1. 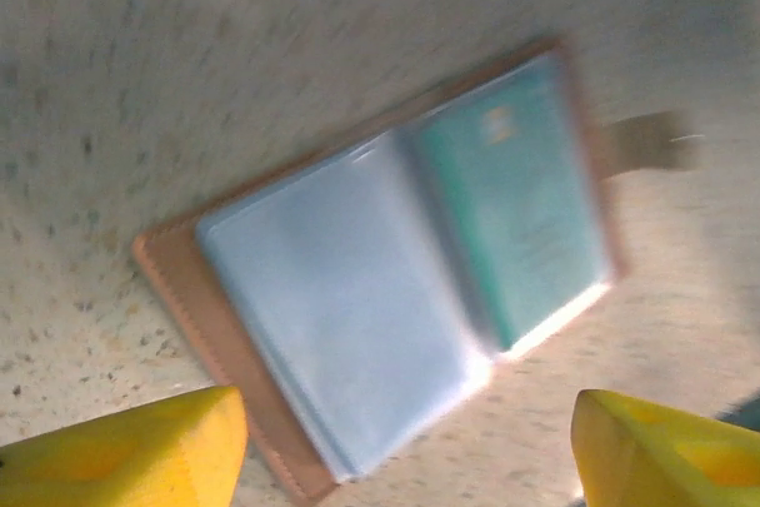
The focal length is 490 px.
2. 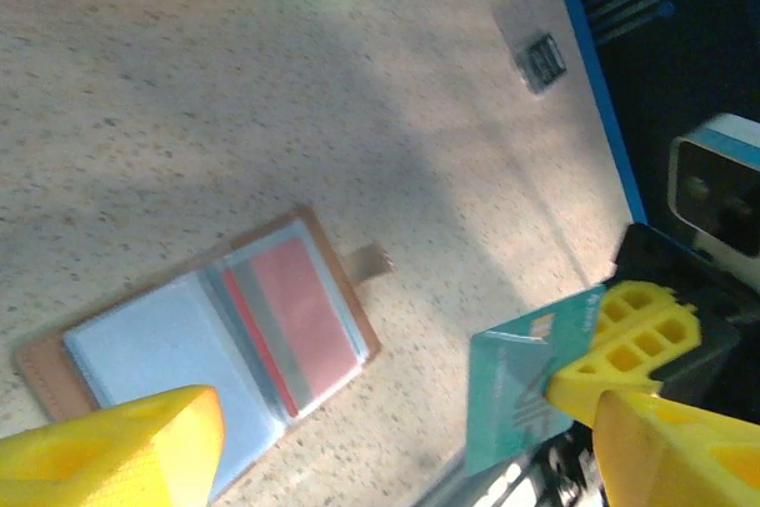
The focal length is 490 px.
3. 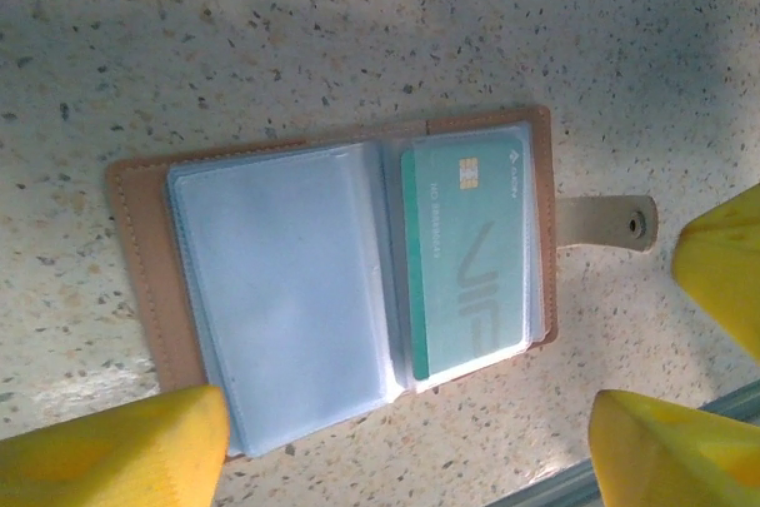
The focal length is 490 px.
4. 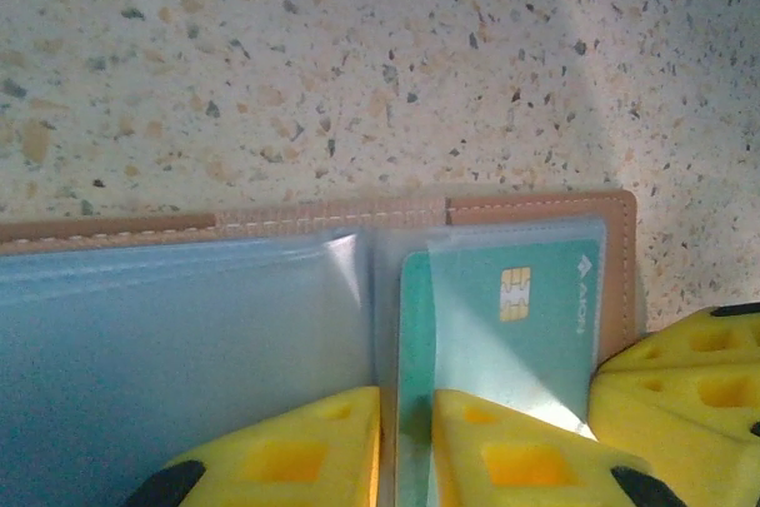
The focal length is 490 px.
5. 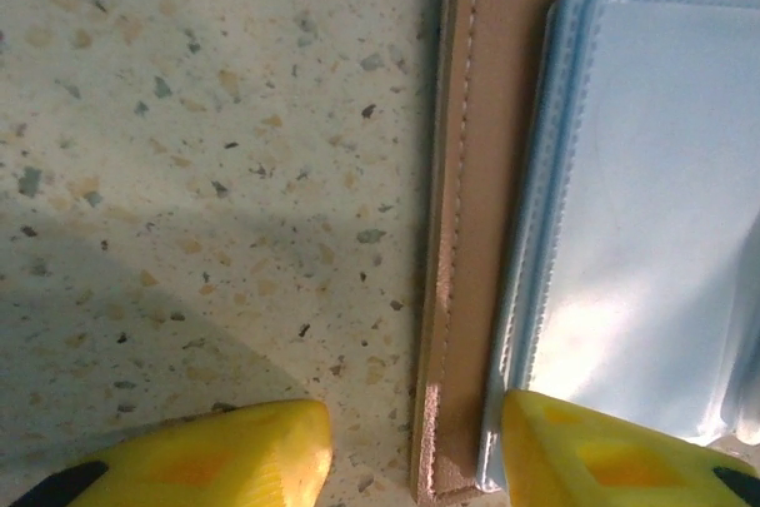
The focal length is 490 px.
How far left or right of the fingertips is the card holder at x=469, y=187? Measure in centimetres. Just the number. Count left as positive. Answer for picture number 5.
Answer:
-1
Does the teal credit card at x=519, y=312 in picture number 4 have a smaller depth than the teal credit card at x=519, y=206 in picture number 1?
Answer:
yep
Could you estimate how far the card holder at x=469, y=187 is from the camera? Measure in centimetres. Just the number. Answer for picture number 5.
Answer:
8
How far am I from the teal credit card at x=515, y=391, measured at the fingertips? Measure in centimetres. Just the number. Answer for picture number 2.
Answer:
10
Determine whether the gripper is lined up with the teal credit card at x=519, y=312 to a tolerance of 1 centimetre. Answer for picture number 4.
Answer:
nope
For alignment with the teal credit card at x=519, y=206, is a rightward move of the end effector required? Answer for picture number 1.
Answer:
yep
